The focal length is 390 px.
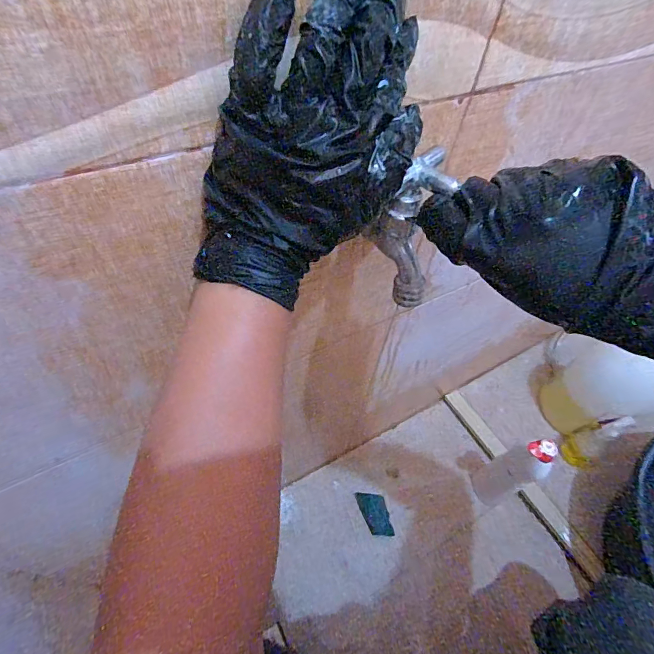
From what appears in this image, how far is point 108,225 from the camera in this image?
21.0 centimetres

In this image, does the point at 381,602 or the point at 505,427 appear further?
the point at 505,427

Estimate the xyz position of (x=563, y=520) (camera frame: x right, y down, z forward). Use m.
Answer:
(0.456, 0.375, 0.757)

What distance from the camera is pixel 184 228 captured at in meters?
0.23

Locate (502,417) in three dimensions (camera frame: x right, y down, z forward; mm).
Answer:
(390, 202, 872)

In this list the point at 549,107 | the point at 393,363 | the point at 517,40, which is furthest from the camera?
the point at 393,363

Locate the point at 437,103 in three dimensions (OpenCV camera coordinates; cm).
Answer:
(7.4, -15.1, 26.4)

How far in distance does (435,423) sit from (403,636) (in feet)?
1.28

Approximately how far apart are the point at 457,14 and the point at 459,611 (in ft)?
2.67

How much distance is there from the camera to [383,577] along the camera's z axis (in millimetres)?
692

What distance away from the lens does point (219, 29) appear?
0.17 m

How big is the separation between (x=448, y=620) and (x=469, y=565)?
9.7cm

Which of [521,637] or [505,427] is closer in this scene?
[521,637]

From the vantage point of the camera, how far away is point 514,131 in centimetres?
32.7

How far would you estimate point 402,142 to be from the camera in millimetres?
189

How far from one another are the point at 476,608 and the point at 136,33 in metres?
0.86

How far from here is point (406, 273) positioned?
269 mm

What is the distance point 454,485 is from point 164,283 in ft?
2.42

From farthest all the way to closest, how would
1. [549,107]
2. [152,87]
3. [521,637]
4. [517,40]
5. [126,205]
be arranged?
[521,637] → [549,107] → [517,40] → [126,205] → [152,87]

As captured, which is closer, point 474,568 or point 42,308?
point 42,308

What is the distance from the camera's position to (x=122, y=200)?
0.20m

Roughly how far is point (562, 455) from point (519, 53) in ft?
2.70

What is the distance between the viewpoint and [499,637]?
0.65 m
